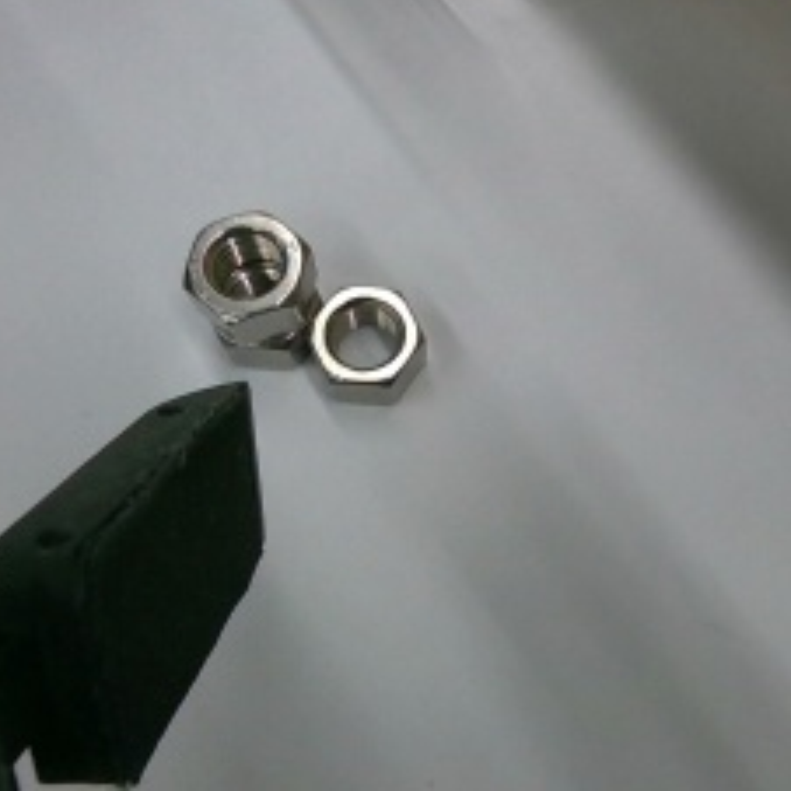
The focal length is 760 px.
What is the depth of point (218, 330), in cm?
14.1
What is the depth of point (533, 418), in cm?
15.6
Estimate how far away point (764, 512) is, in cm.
15.3
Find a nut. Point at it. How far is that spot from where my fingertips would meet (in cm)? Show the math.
Where the fingertips would meet: pixel (562, 428), depth ≈ 11.2 cm
Nut: pixel (365, 309), depth ≈ 15.1 cm
Forward = object depth − fingertip depth = 15.1 − 11.2 = 3.9 cm
Right of the fingertips ≈ -3.6 cm
Down from the fingertips ≈ -2.1 cm
Straight-line distance = √(forward² + right² + down²) = √(3.9² + (-3.6)² + (-2.1)²) = 5.7 cm
